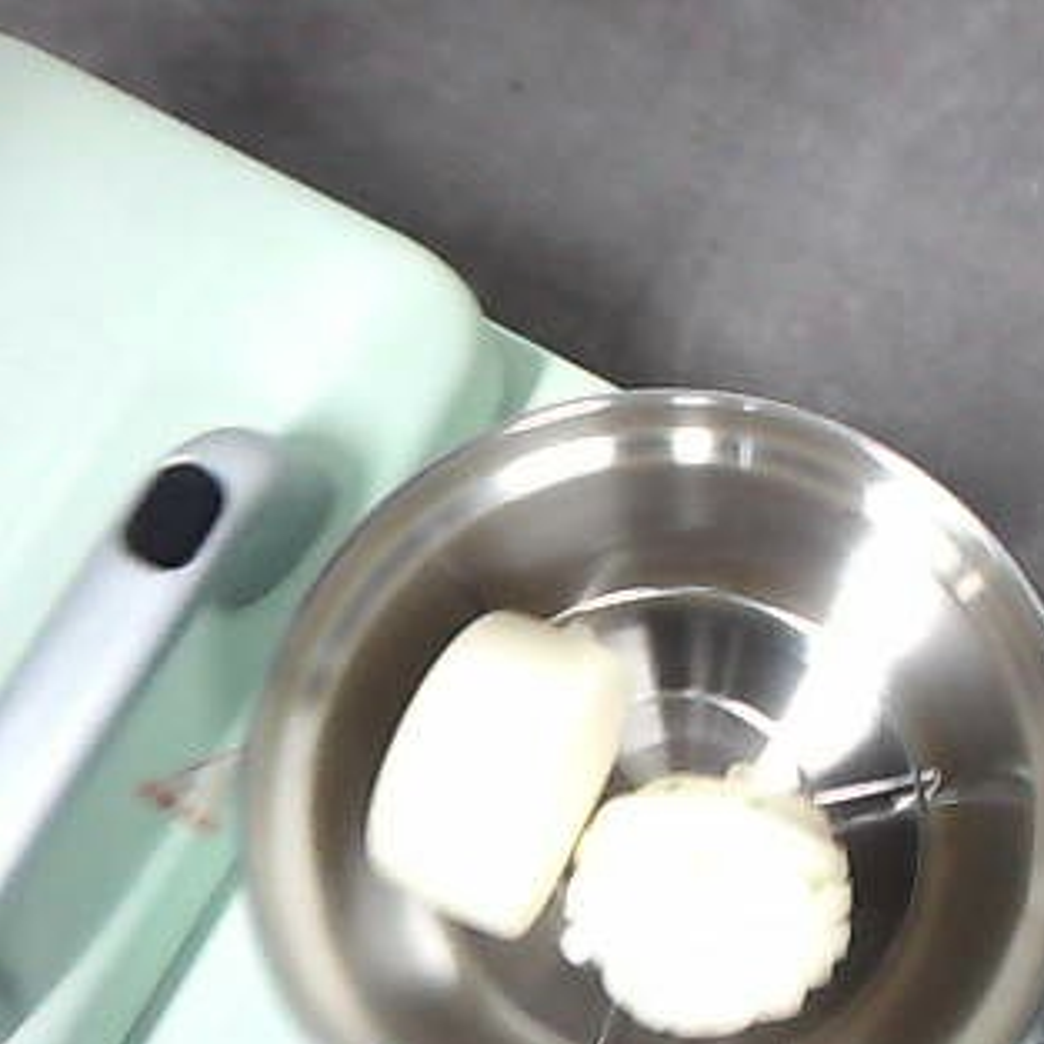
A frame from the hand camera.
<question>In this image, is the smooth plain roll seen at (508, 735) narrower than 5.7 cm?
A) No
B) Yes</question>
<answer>B</answer>
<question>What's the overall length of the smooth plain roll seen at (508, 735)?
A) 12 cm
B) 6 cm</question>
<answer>B</answer>
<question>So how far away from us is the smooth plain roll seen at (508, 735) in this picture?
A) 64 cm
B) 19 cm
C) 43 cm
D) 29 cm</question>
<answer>D</answer>
